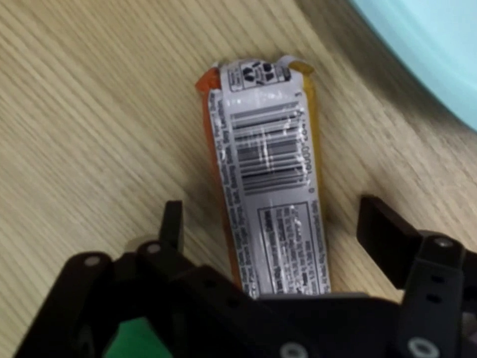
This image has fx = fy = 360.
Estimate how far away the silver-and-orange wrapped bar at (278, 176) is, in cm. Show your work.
True size ~ 3.8 cm
Endpoints: (218, 181), (320, 173)
Size in the image = sqrt((320 - 218)**2 + (181 - 173)**2) = 102 px
Distance from the camera = focal length * true size / size in the image = 360 * 3.8 / 102 = 13.4 cm
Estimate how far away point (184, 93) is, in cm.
15.7
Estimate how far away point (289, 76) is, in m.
0.128
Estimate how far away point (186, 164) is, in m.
0.166
